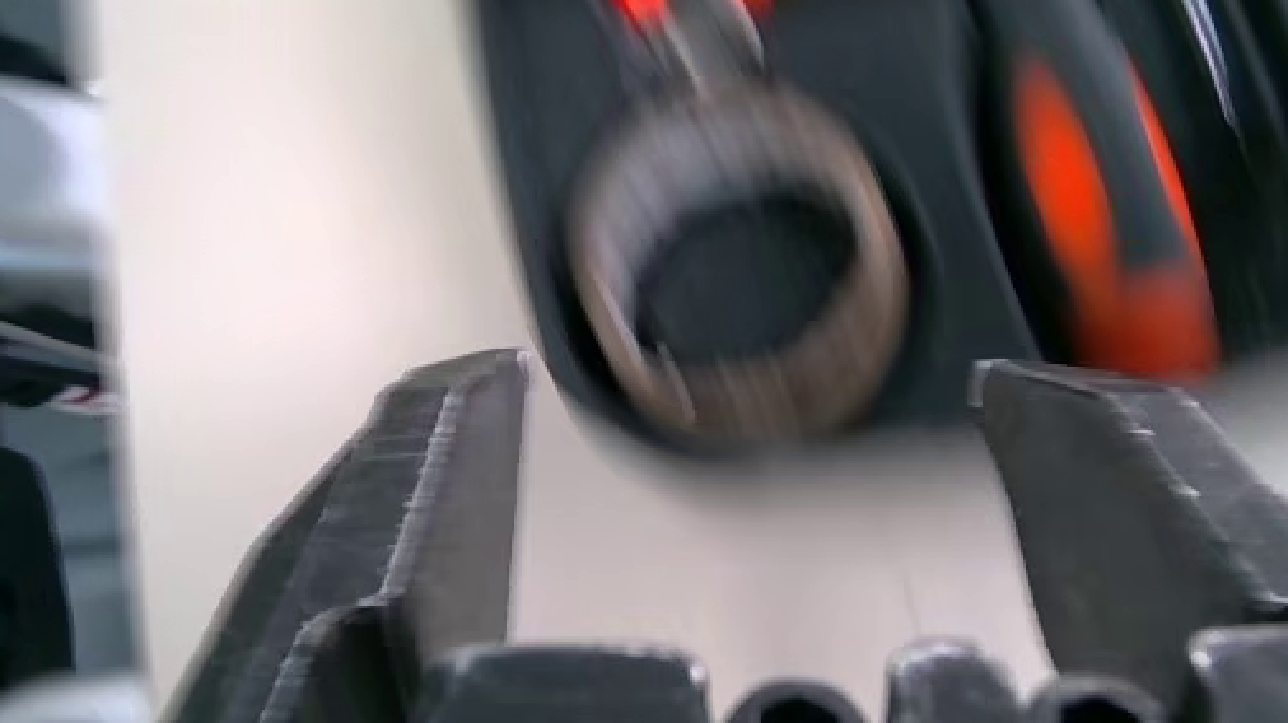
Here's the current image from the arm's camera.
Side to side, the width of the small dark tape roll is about 50 mm.
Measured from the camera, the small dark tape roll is 166 mm away.
